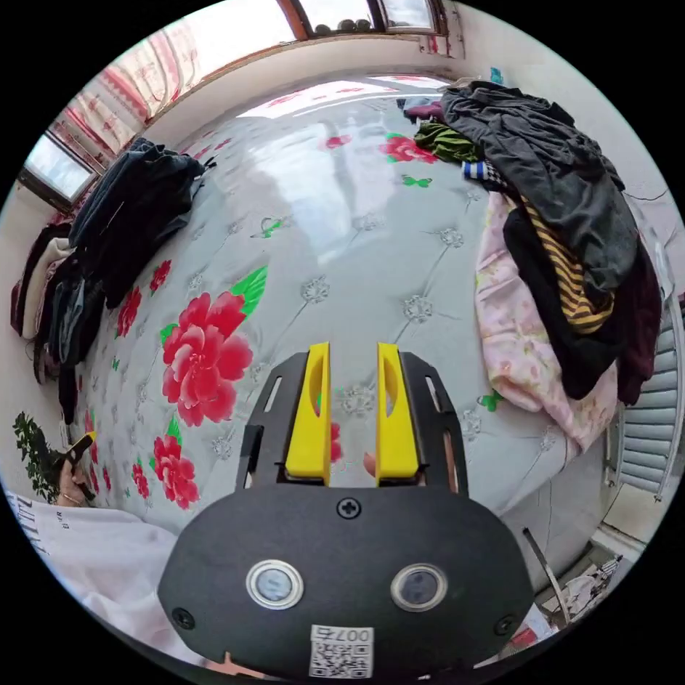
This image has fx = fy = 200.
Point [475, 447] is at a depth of 18.5 centimetres.
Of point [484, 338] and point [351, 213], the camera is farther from point [351, 213].
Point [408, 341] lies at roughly 22.6 centimetres from the camera.
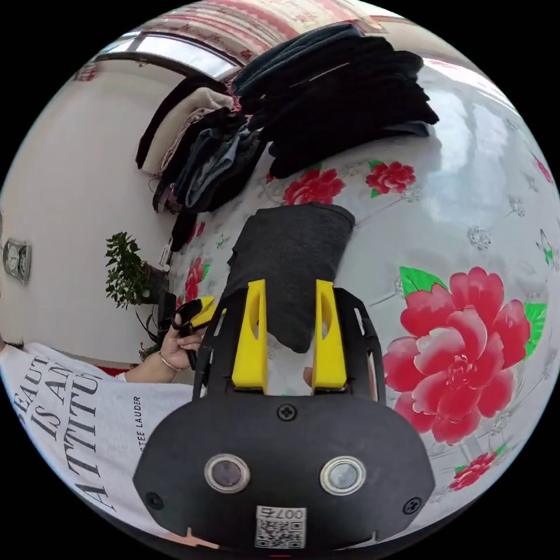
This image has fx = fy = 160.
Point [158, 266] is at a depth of 117.9 centimetres.
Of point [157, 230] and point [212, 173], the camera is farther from point [157, 230].
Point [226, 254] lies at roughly 51.0 centimetres from the camera.
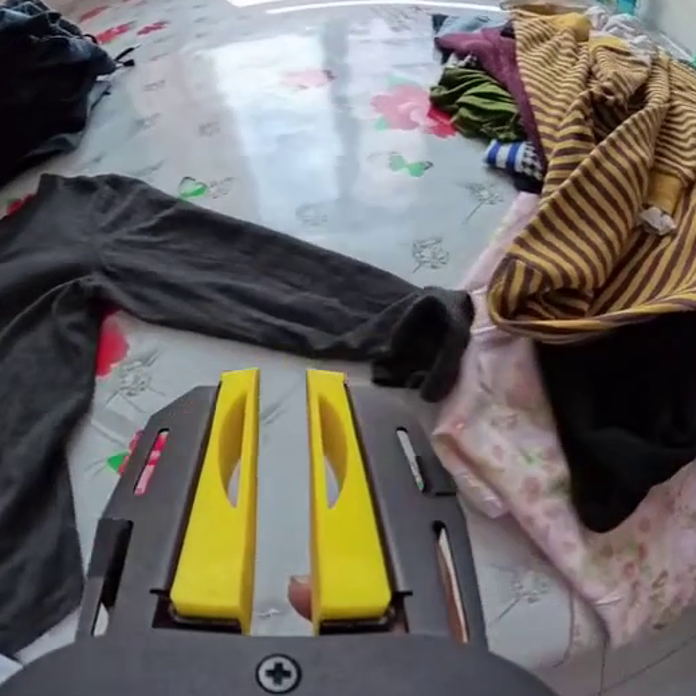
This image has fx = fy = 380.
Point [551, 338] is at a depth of 27.6 centimetres.
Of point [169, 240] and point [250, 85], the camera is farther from point [250, 85].
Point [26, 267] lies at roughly 37.0 centimetres from the camera.
